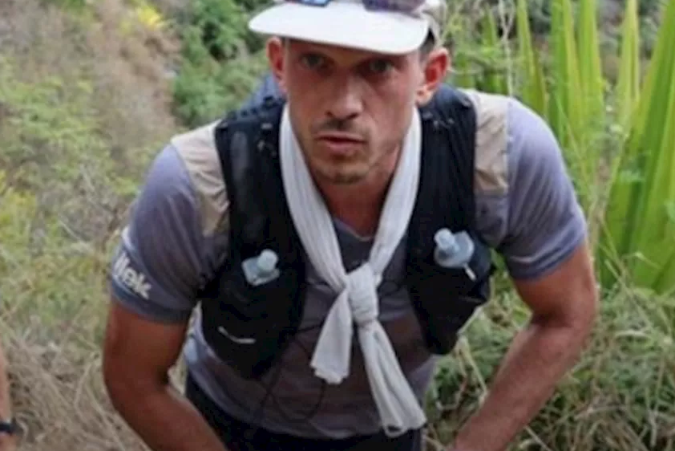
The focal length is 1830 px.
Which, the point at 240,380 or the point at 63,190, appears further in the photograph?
the point at 63,190

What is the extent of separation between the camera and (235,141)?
2.62 meters

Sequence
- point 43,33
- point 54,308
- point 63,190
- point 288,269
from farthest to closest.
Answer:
point 43,33, point 63,190, point 54,308, point 288,269

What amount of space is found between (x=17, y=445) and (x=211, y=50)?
6386mm

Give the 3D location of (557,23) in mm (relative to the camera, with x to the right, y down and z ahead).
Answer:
(660, -604, 5521)

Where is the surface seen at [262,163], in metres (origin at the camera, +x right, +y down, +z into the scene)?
(-0.11, -0.09, 2.61)

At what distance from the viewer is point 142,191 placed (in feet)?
8.70

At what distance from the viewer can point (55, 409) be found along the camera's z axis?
4.59 metres

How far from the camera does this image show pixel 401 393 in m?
2.83

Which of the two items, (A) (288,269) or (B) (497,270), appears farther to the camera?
(B) (497,270)

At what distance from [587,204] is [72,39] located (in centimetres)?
559

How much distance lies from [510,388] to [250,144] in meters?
0.59

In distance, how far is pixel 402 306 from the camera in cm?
277

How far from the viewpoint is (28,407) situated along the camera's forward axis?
189 inches

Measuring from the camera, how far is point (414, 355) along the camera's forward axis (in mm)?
2920

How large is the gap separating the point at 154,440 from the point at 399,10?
0.76 m

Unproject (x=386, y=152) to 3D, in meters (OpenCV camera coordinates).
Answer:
(0.07, -0.10, 2.58)

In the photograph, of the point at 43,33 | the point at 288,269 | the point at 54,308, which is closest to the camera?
the point at 288,269

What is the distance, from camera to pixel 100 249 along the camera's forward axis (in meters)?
5.25

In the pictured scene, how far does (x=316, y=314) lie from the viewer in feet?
8.92

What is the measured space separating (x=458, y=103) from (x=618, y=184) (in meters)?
2.41

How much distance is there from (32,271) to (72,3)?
18.1 feet

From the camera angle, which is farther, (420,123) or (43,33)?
(43,33)
